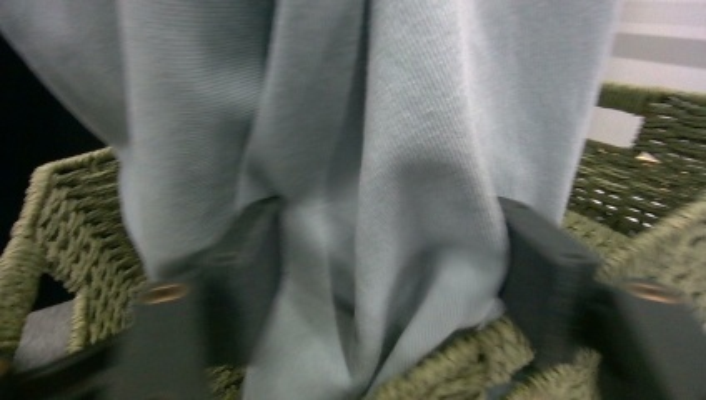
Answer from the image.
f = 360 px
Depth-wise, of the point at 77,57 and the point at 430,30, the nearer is the point at 430,30.
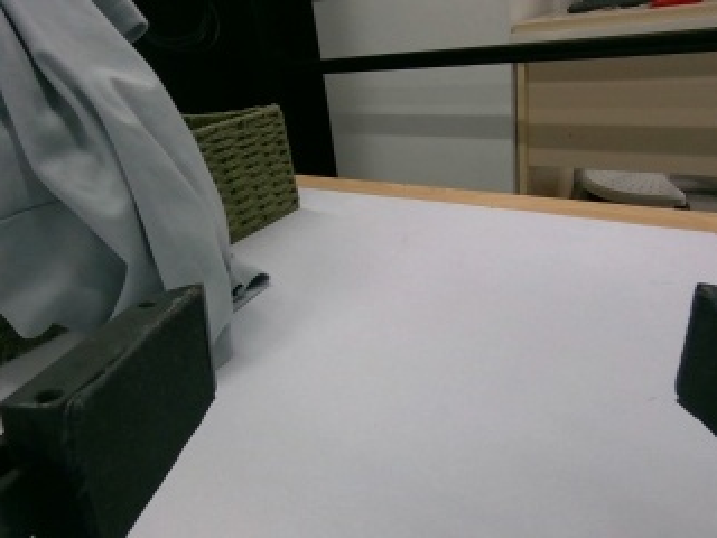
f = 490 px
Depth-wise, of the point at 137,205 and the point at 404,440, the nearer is the point at 404,440.
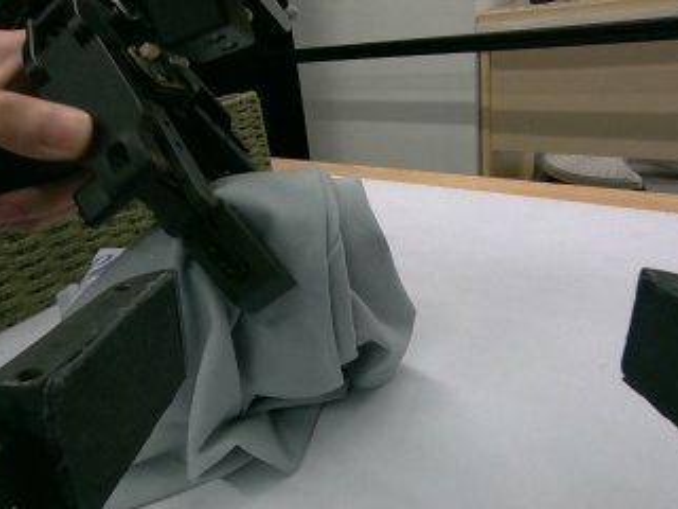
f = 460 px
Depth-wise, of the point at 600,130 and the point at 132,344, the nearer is the point at 132,344.
